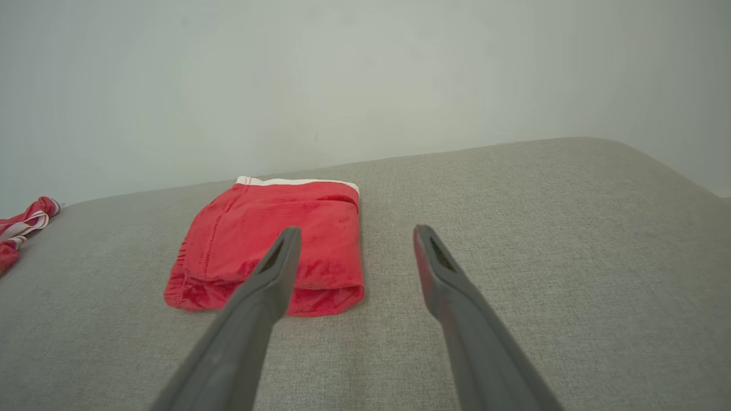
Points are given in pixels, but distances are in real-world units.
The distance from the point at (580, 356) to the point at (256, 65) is 24 inches.
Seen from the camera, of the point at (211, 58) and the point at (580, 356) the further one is the point at (211, 58).
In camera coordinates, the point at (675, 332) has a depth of 6 inches.
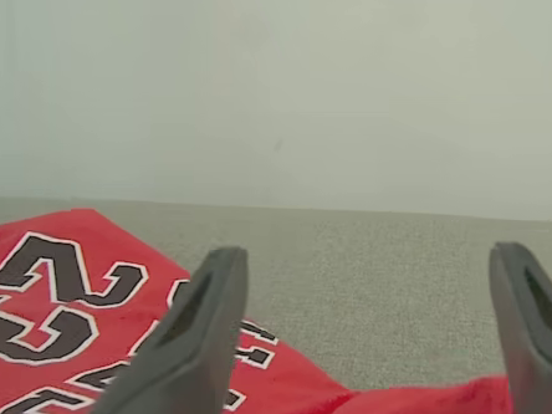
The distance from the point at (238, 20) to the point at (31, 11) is 8 inches.
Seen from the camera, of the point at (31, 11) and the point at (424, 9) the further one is the point at (31, 11).
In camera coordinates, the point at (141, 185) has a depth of 28 inches.
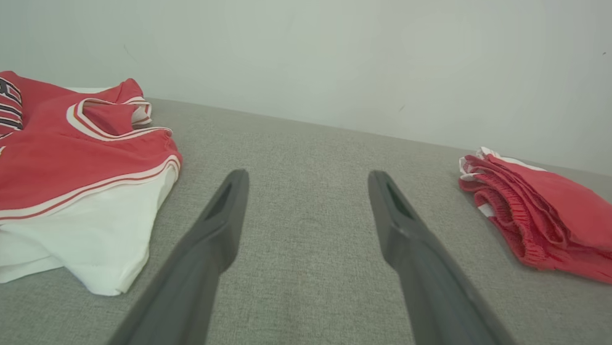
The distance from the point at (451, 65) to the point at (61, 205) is 26 inches.
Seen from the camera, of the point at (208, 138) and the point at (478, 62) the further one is the point at (478, 62).
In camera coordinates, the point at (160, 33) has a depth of 22 inches.
